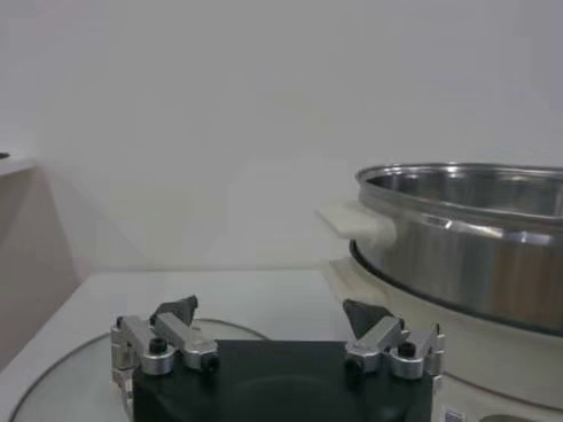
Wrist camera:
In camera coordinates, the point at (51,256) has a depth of 656 mm.
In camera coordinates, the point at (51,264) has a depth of 661 mm.
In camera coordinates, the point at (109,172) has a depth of 628 mm.
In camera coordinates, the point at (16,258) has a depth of 651 mm.
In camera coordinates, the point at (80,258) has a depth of 663 mm.
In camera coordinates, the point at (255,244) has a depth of 686 mm.
